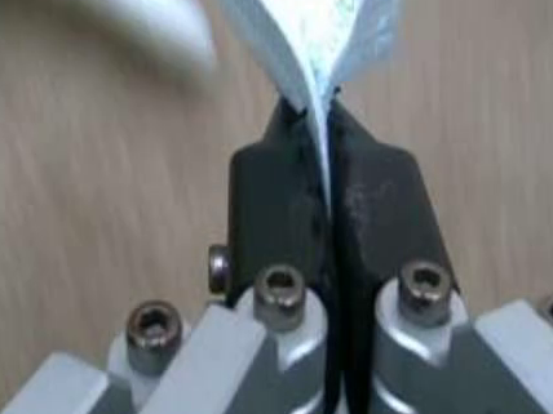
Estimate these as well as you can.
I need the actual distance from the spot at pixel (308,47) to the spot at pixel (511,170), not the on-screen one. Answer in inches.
11.0

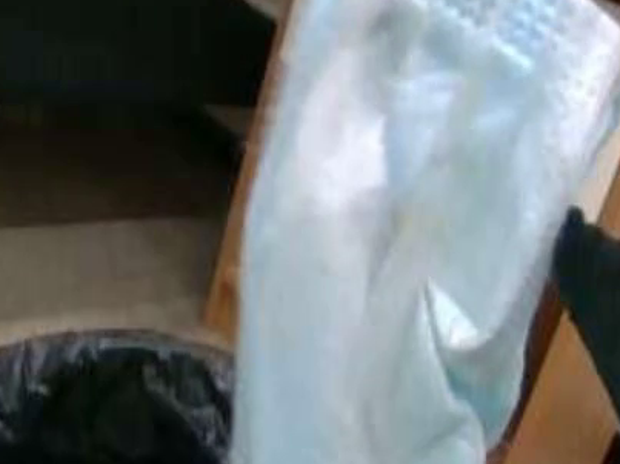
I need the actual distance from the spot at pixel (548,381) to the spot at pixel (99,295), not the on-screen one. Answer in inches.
20.3

